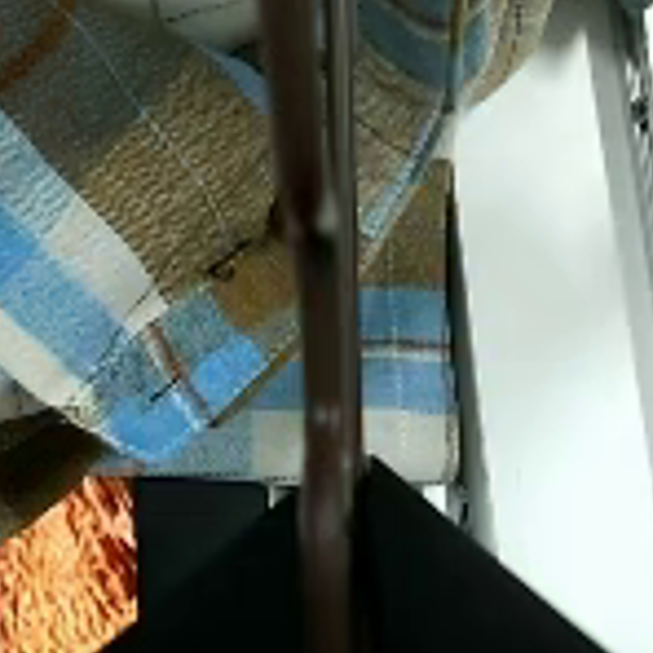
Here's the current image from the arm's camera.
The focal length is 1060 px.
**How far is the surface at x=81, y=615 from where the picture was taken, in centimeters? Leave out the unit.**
30.0

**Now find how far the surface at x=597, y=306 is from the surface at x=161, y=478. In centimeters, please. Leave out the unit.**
15.1

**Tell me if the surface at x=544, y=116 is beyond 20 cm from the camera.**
Yep.

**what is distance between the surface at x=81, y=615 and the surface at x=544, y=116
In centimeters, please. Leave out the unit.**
21.8

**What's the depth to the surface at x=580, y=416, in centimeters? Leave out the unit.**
33.4

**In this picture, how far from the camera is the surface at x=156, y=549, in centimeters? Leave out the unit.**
30.5

